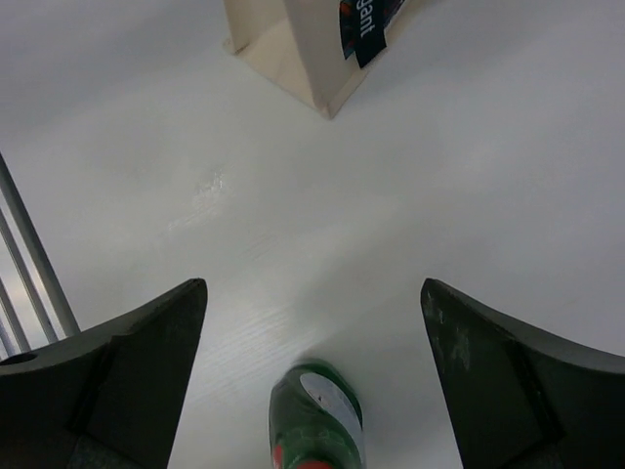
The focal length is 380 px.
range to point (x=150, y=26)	0.432 metres
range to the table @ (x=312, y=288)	0.389 metres
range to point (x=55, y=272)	0.401 metres
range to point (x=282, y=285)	0.390 metres
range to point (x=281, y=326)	0.385 metres
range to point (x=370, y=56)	0.405 metres
